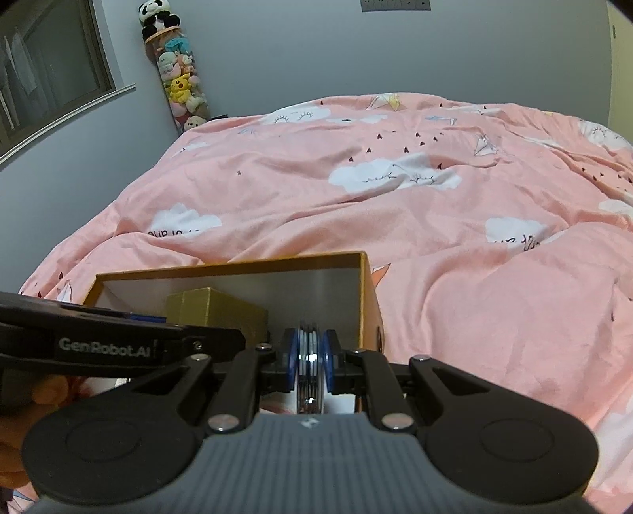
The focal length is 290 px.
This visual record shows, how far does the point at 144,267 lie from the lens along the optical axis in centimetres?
40.1

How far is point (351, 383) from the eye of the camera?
0.294 feet

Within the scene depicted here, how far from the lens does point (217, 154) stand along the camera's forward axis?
0.524m

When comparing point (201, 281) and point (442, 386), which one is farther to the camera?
point (201, 281)

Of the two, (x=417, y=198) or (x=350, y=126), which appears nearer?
(x=417, y=198)

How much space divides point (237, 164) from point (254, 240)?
0.586 feet

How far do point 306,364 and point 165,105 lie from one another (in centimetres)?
225.5

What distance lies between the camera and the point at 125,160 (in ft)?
4.806

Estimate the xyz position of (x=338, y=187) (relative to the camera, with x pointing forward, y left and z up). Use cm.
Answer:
(46.4, -4.4, 12.6)

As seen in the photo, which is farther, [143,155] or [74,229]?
[143,155]

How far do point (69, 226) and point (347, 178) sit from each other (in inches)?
56.85

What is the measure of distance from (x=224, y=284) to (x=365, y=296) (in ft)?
0.407

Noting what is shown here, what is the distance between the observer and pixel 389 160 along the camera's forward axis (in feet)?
1.662

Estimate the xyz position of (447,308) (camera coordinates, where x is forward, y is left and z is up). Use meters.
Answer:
(0.249, -0.124, -0.039)

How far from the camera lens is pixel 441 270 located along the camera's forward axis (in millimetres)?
296

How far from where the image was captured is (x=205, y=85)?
5.746 ft

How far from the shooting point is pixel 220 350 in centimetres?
14.0
